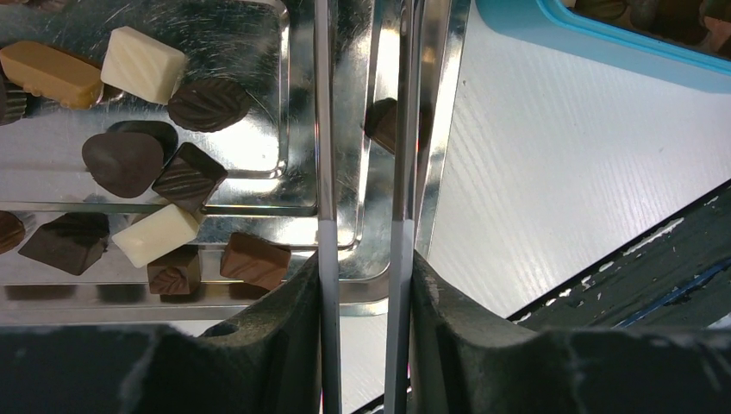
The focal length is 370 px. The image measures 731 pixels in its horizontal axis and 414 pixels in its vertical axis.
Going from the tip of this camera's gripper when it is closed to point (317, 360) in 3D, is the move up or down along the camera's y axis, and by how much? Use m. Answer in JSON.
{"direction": "down", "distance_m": 0.024}

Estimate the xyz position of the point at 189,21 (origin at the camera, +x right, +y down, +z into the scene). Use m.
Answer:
(-0.084, -0.086, 0.170)

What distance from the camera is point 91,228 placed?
191mm

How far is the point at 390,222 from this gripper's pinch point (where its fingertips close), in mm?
77

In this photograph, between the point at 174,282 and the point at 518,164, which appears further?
the point at 518,164

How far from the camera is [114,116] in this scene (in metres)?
0.18

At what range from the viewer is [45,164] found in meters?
0.18

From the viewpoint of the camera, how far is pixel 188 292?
20.4cm

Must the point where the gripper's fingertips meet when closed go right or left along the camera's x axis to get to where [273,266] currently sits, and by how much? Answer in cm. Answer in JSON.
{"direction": "left", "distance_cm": 5.2}

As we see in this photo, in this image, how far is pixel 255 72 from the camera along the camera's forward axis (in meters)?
0.18

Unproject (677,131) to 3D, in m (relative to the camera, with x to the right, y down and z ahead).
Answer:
(0.194, -0.049, 0.233)

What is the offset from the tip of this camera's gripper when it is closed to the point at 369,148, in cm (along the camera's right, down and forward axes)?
(0.1, -5.1, 5.6)

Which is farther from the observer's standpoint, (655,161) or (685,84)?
(655,161)

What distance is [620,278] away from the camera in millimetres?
270

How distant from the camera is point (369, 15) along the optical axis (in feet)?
0.59

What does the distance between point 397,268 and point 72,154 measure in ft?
0.58

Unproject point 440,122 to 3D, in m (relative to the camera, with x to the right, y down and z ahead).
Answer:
(0.036, -0.045, 0.195)

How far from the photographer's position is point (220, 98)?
0.559ft

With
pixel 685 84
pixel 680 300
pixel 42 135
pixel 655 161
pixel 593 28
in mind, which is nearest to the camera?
pixel 593 28

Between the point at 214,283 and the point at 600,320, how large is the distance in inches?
10.98

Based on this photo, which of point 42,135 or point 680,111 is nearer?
point 42,135

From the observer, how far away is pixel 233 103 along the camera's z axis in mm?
174

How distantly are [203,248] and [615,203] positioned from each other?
0.861 ft

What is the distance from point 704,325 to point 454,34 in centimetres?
31.3

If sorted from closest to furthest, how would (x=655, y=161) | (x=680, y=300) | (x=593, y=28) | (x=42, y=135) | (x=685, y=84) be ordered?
(x=593, y=28)
(x=42, y=135)
(x=685, y=84)
(x=655, y=161)
(x=680, y=300)

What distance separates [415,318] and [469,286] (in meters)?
0.16

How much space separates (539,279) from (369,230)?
5.08 inches
